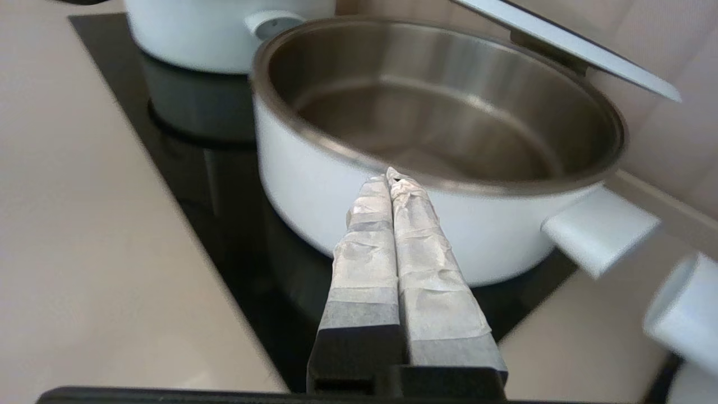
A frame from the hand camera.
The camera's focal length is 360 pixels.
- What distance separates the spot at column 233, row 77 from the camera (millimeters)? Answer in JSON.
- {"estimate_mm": 531}
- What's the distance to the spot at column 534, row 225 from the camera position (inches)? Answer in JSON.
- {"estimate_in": 9.9}
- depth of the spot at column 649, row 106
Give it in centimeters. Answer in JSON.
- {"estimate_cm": 39.8}
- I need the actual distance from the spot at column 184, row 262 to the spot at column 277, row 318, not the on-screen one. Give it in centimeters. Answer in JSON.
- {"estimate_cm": 9.1}
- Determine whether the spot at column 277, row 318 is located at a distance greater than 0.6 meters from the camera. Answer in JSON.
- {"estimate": false}
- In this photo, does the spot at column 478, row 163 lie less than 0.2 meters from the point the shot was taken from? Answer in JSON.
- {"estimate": false}
